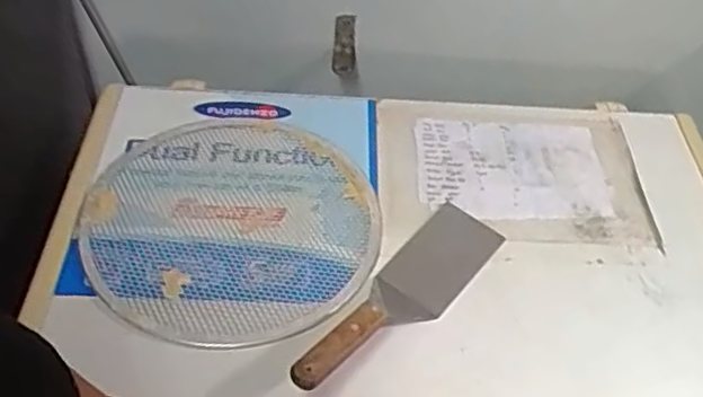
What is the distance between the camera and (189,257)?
72.6cm

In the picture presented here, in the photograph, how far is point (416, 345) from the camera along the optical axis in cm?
65.9

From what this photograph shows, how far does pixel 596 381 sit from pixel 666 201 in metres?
0.259

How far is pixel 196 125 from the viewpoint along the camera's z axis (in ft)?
2.805

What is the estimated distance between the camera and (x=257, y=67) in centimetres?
100.4

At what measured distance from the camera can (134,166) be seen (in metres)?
0.803

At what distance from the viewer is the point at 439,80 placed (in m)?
1.049

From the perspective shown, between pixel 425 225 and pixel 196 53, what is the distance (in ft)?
1.522

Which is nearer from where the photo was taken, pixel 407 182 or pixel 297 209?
pixel 297 209

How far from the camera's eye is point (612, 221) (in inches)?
30.99

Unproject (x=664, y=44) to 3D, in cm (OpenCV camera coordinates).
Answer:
(40.5, -19.9, 95.4)

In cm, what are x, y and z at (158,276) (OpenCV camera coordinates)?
(-18.5, 7.5, 70.5)

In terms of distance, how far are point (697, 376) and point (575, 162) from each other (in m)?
0.280

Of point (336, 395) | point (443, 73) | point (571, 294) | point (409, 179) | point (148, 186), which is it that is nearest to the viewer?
point (336, 395)

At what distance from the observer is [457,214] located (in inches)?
30.62

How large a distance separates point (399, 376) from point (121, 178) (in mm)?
372

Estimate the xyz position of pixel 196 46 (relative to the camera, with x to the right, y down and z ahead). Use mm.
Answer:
(-213, -208, 1012)

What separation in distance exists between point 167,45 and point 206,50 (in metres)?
0.061

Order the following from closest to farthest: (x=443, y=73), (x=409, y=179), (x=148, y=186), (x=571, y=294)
1. (x=571, y=294)
2. (x=148, y=186)
3. (x=409, y=179)
4. (x=443, y=73)

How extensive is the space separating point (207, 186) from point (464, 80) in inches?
16.71

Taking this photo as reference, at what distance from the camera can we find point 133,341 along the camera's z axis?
657 mm

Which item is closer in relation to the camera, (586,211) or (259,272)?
(259,272)

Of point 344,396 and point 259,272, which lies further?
point 259,272
